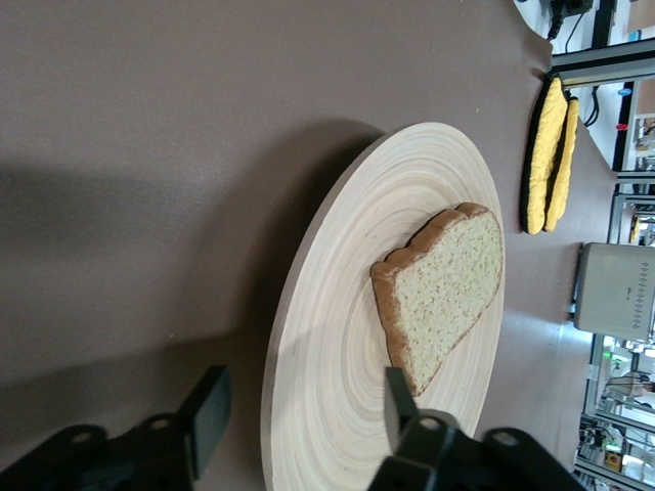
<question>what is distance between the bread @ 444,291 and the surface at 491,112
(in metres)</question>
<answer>Around 0.250 m</answer>
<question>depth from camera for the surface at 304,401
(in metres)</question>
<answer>Around 0.215 m</answer>
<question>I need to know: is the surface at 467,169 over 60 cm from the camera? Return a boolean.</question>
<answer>False</answer>
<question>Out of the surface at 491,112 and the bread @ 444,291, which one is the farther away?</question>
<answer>The surface at 491,112</answer>
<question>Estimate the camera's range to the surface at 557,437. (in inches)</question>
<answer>Around 43.6 in</answer>
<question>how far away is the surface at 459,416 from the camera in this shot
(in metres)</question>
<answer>Around 0.390 m</answer>
